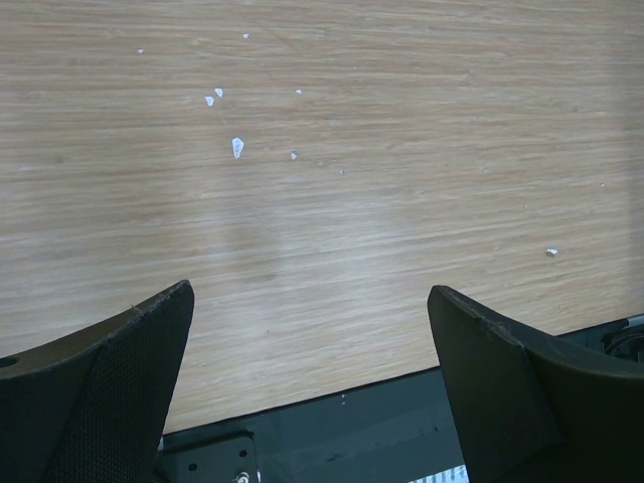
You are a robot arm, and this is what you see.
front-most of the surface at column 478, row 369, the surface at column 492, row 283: The surface at column 478, row 369.
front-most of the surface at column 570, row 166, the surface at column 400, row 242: The surface at column 400, row 242.
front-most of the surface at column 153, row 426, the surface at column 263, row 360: The surface at column 153, row 426.
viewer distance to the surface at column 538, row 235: 420 mm.
